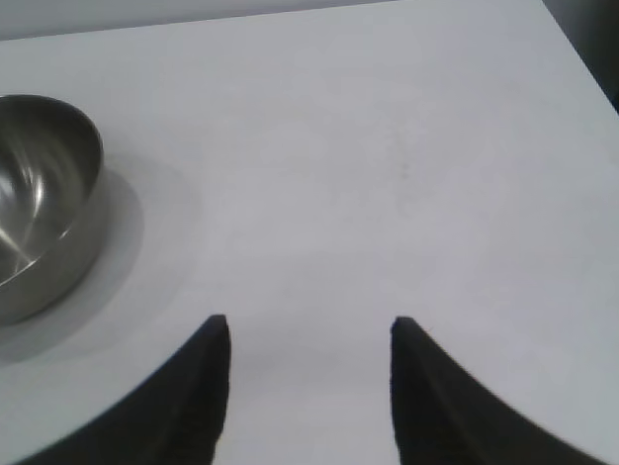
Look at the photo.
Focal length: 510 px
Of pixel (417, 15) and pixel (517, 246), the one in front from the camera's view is pixel (517, 246).
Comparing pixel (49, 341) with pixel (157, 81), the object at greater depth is pixel (157, 81).
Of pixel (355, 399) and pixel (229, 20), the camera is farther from pixel (229, 20).
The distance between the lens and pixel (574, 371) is 0.321 metres.
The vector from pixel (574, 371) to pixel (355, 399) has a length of 0.138 metres.
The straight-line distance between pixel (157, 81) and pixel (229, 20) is 0.137 metres.
